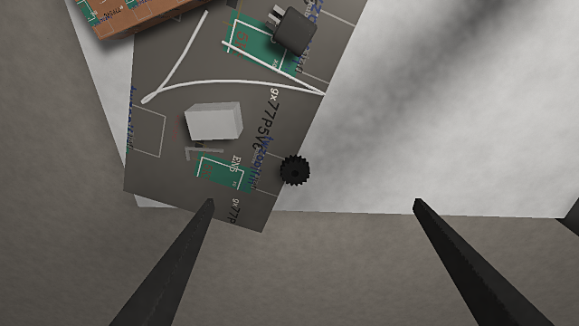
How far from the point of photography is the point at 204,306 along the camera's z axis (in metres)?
2.063

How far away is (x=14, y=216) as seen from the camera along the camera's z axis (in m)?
1.639

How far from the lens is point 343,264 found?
5.807 feet

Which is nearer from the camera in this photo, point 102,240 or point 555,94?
point 555,94

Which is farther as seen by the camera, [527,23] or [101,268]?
[101,268]

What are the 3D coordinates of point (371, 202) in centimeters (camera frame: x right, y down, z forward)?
(16.2, 7.8, 49.0)

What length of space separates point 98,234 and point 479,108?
7.039 feet

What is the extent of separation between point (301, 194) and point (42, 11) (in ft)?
4.649

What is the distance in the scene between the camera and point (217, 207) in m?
0.507

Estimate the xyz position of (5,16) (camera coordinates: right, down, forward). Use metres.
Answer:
(-1.230, -0.634, 1.075)

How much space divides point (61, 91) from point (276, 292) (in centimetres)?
185.3

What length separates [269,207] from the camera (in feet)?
1.649

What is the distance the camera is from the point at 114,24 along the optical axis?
309mm

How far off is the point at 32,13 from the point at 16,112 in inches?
21.25

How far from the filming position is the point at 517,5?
1.076ft

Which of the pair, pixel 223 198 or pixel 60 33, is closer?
pixel 223 198

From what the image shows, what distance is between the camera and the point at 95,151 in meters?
1.384
